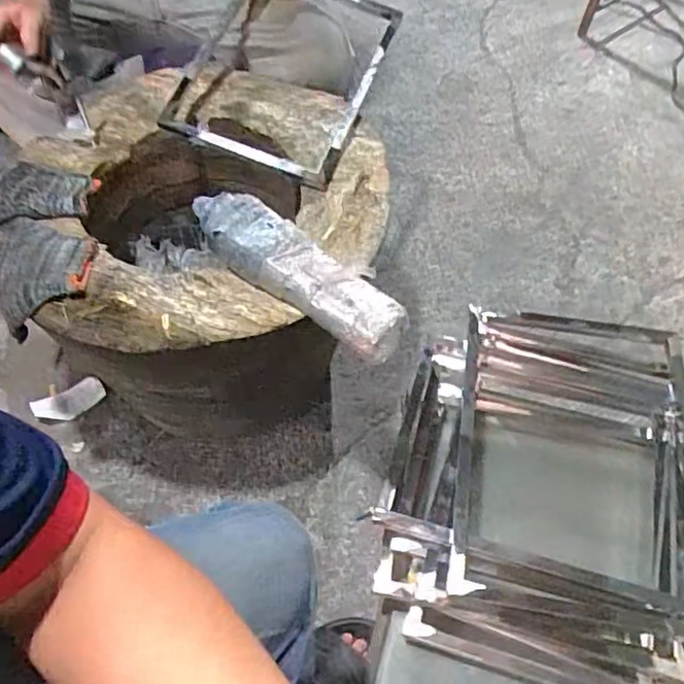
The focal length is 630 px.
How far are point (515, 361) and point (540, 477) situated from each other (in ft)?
0.483

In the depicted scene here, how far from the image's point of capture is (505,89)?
160.0 cm

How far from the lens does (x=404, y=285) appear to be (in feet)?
4.142

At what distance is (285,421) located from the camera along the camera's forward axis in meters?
1.067

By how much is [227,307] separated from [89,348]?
167mm

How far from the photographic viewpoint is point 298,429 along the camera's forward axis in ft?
3.499

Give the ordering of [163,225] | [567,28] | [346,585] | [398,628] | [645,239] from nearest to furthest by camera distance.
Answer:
[398,628]
[346,585]
[163,225]
[645,239]
[567,28]

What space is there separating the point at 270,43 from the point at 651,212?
0.885 meters

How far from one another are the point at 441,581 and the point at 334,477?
397 mm

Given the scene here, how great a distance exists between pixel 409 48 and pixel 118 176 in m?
1.065

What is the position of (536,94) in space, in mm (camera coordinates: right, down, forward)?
(492, -628, 1590)

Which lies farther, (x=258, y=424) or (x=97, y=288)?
(x=258, y=424)

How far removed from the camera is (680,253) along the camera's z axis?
4.222 feet

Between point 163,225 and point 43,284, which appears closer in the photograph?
point 43,284

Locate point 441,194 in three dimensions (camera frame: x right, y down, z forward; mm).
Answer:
(228, -339, 1441)

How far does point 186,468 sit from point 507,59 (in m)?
1.350

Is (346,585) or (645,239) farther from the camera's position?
(645,239)

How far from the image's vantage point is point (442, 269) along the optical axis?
127.5 cm

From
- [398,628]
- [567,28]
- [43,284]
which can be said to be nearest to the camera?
[398,628]

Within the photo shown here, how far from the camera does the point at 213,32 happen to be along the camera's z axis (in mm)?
1115

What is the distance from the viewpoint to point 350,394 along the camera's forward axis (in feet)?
3.648

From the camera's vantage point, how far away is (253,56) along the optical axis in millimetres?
1062

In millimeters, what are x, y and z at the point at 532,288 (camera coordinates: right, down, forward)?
(380, -106, 1256)
